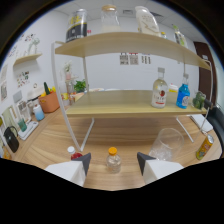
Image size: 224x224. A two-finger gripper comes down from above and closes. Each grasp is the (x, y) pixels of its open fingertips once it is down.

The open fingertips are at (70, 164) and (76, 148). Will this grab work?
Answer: Yes

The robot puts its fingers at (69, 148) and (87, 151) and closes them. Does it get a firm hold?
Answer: No

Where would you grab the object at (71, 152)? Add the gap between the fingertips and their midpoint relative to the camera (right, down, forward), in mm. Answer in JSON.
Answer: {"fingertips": [[67, 155], [83, 157]], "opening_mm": 46, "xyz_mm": [-93, 112, 187]}

